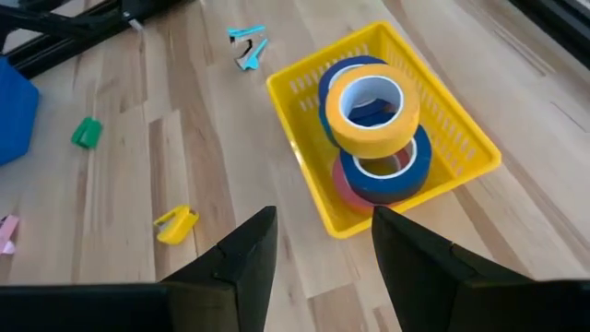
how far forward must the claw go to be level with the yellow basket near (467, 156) 9.4 cm
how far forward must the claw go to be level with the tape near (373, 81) 11.5 cm
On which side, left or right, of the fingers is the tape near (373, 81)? Right
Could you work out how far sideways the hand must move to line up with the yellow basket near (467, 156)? Right: 10.2 cm
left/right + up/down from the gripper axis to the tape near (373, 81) Right: 4.0 cm, then up: 3.8 cm
